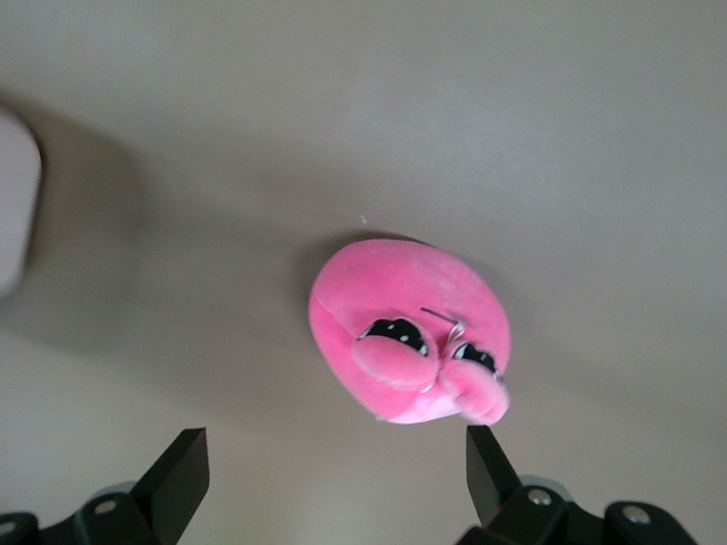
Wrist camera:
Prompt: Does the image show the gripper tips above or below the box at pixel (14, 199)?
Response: below

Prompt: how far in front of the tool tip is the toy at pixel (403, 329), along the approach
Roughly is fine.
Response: about 145 millimetres

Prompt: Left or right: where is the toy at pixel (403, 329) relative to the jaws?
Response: right

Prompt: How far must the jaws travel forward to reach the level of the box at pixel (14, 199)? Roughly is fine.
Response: about 263 millimetres

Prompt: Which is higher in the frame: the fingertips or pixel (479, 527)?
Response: the fingertips

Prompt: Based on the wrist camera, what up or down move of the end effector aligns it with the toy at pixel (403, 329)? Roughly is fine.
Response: up 4 millimetres

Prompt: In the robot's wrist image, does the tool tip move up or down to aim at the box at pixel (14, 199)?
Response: up

